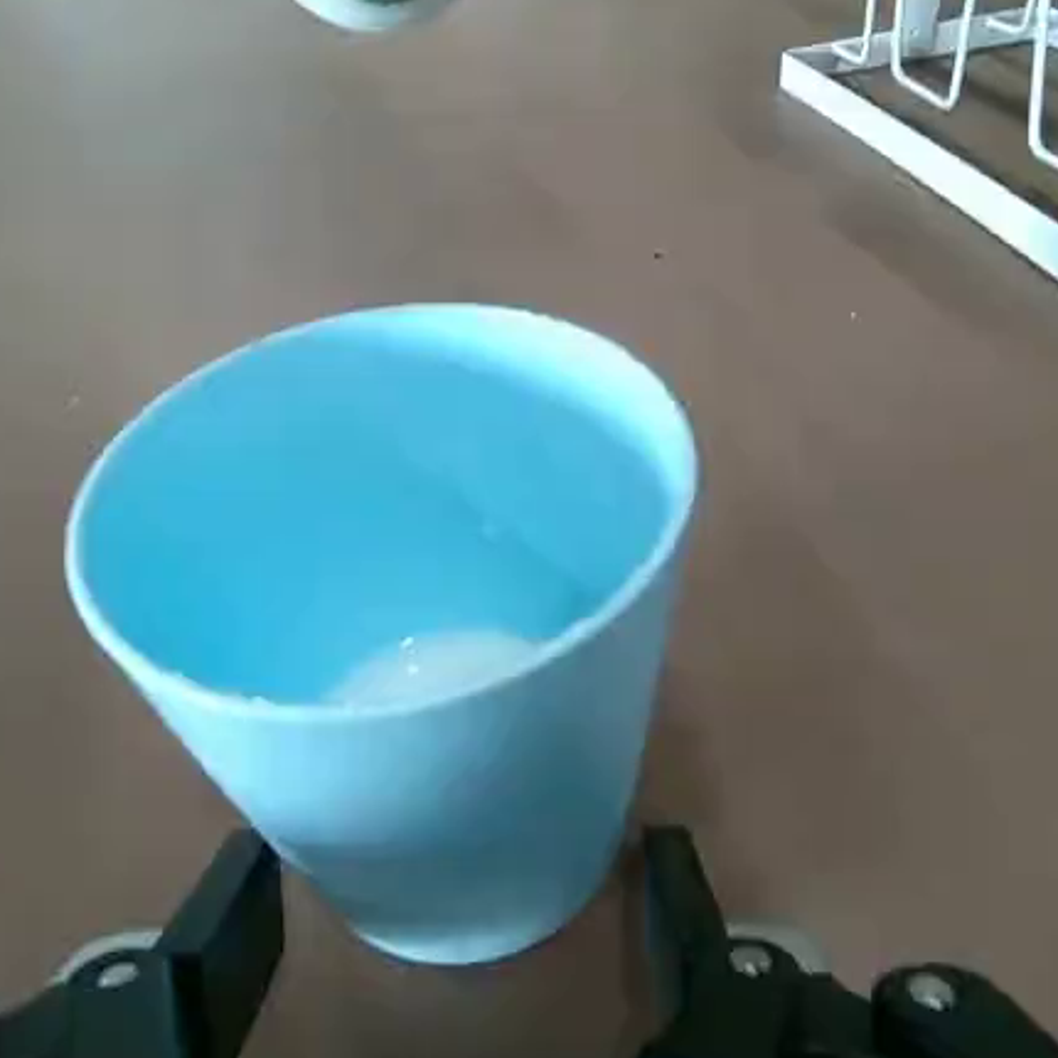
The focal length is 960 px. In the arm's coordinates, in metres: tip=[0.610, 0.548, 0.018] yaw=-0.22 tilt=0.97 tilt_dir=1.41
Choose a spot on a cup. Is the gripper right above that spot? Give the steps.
Cup: pixel (444, 594)
Where the gripper would land: (477, 894)
Error right in the picture ≈ -0.002 m
Error up in the picture ≈ 0.036 m
Picture right, in the arm's axes = (cos(yaw), sin(yaw)) = (cos(-0.22), sin(-0.22)) = (0.976, -0.218)
Picture up, in the arm's axes = (-sin(yaw), cos(yaw)) = (0.218, 0.976)
Move = error right × picture right + error up × picture up = -0.002 × (0.976, -0.218) + 0.036 × (0.218, 0.976) = (0.006, 0.036) m
Goal = tip + move = (0.610, 0.548) + (0.006, 0.036) = (0.616, 0.584) m
Length of the move = √(0.006² + 0.036²) = 0.036 m
Lined up (within 0.02 m)? 0.036 ≥ 0.02, so no
